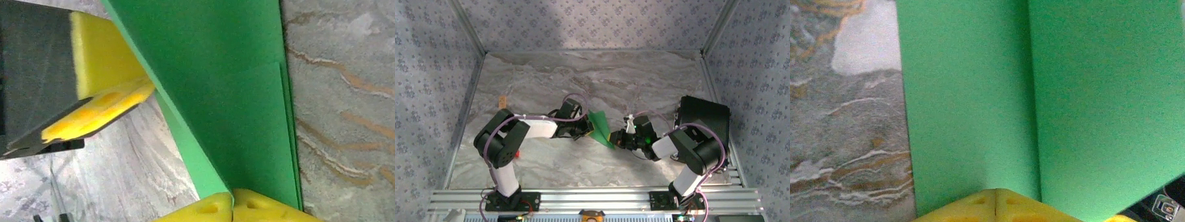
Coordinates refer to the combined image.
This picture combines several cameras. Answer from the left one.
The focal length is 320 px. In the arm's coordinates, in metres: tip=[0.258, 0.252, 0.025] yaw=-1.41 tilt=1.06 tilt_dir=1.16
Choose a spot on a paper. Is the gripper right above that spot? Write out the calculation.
Paper: pixel (187, 6)
Spot straight below the gripper: (260, 200)
Error right in the image: about 0.003 m
Error up in the image: about 0.056 m
Image right, in the arm's axes = (cos(yaw), sin(yaw)) = (cos(-1.41), sin(-1.41)) = (0.160, -0.987)
Image up, in the arm's axes = (-sin(yaw), cos(yaw)) = (0.987, 0.160)
Move = error right * image right + error up * image up = 0.003 * (0.160, -0.987) + 0.056 * (0.987, 0.160) = (0.056, 0.006) m
New position = tip + move = (0.258, 0.252) + (0.056, 0.006) = (0.314, 0.258) m
Distance to move = sqrt(0.056^2 + 0.006^2) = 0.056 m
Lined up (within 0.02 m)? 0.056 >= 0.02, so no
